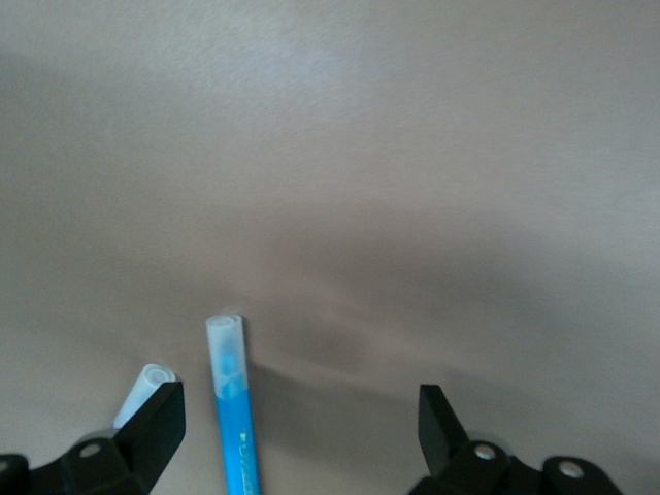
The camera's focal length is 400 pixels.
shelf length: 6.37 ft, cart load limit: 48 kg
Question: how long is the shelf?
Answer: the shelf is 6.37 ft long.

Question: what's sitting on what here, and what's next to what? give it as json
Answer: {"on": [["blue pen-like tube", "plain pale surface"]], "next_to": [["blue pen-like tube", "whitish-tipped tube"]]}

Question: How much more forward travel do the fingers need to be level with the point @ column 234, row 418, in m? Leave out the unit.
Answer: 0.021

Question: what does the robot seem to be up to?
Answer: it looks like the open gripper is getting ready to pick up a marker-like item.

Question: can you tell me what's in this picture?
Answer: a close view of a plain greyish surface with a bright blue marker-like tube and another pale-tipped one near the black fingers of a gripper.

